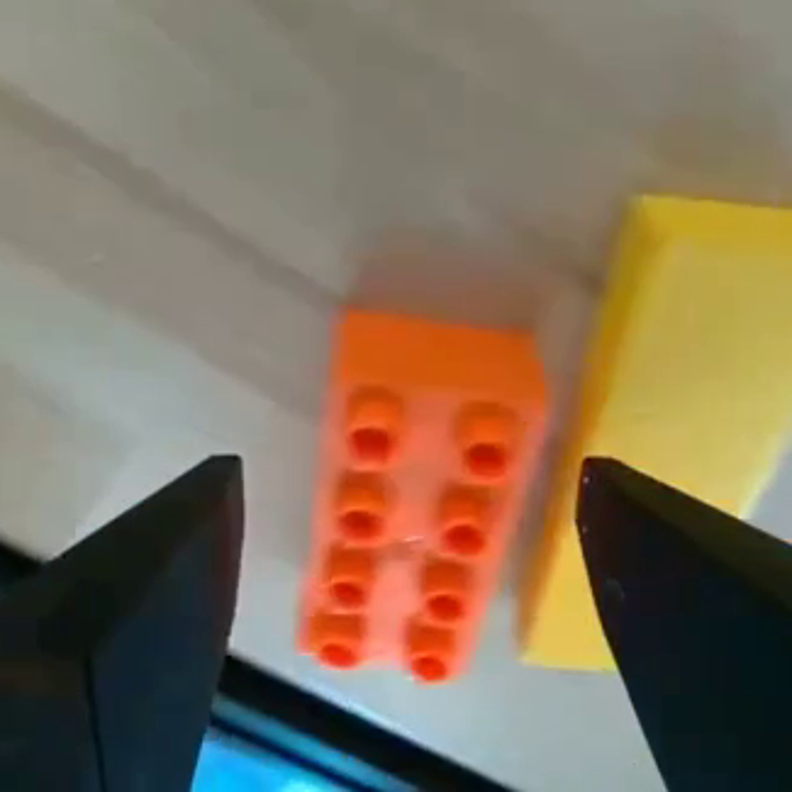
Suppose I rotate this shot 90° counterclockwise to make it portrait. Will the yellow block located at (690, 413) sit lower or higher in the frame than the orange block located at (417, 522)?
higher
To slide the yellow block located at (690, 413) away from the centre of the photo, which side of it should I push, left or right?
left
